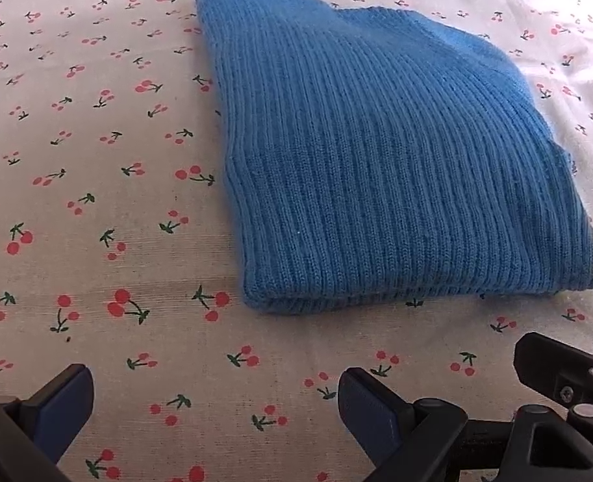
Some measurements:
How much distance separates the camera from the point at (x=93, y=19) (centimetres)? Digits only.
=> 34.5
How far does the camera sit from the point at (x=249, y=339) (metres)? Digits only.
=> 0.190
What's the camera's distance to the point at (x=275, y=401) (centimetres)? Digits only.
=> 17.2
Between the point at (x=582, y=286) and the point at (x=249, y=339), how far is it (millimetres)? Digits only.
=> 147
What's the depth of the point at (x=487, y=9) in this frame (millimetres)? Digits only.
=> 386
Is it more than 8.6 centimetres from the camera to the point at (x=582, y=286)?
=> yes
